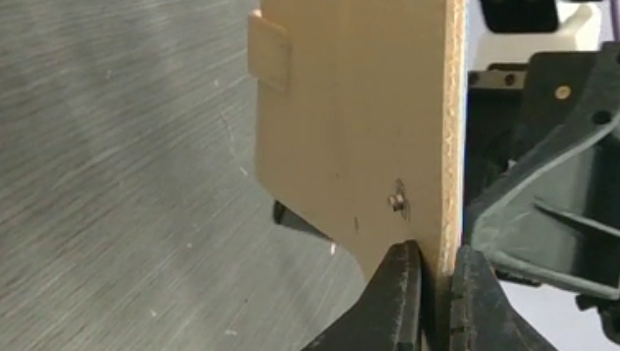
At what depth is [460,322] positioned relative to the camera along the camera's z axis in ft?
0.323

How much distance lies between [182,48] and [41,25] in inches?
4.00

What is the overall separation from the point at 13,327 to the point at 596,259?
20.2cm

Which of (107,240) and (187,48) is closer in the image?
(107,240)

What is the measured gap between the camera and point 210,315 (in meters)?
0.355

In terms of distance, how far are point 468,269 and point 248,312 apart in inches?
10.93

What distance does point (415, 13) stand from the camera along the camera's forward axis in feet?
0.401

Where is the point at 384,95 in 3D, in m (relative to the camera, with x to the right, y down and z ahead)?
(0.015, -0.015, 0.138)

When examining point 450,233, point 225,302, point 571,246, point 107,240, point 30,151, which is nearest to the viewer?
point 450,233

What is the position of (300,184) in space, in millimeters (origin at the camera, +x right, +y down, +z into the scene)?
(-1, 2, 186)

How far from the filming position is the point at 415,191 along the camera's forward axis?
5.26 inches

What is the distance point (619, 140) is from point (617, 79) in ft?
0.078

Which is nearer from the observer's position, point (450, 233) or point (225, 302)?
point (450, 233)

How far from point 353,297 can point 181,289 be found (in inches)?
8.63

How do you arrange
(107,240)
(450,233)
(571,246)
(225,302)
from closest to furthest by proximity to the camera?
(450,233) < (571,246) < (107,240) < (225,302)

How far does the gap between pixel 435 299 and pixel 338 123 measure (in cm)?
4.8

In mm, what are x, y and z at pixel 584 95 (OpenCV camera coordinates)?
(105, -31, 258)

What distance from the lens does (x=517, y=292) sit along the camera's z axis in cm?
84.1

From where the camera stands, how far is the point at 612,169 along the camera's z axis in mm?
254

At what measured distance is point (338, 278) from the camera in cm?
51.4

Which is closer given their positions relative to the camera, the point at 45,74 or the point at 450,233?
the point at 450,233

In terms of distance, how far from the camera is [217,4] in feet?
1.415

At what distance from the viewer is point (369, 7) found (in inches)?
5.38
